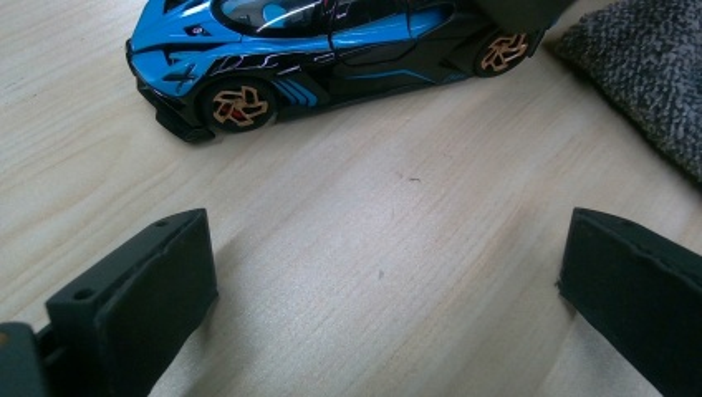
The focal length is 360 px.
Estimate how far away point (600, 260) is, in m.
0.074
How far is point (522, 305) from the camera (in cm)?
9.5
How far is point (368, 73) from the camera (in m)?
0.114
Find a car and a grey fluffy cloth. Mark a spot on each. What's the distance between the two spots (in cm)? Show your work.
Car: at (242, 62), depth ≈ 10.3 cm
Grey fluffy cloth: at (633, 43), depth ≈ 12.2 cm
Offset across the image ≈ 12.9 cm
Depth offset = 12.2 − 10.3 = 1.9 cm
Straight-line distance = √(offset across the image² + depth offset²) = √(12.9² + 1.9²) = 13.0 cm
